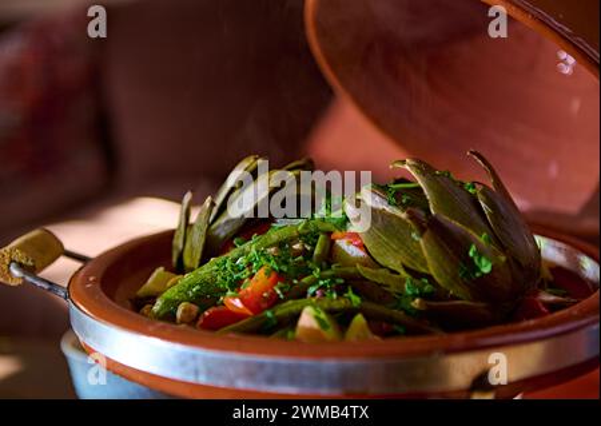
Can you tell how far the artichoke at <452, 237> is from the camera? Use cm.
53.5 cm, roughly.

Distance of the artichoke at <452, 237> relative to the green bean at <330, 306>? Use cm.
Close to 6.1 cm.

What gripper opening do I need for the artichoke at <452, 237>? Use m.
Probably around 0.071 m.

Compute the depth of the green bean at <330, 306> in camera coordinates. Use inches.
It's about 20.8 in away.

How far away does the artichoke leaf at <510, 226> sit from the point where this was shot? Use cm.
Close to 55.5 cm.

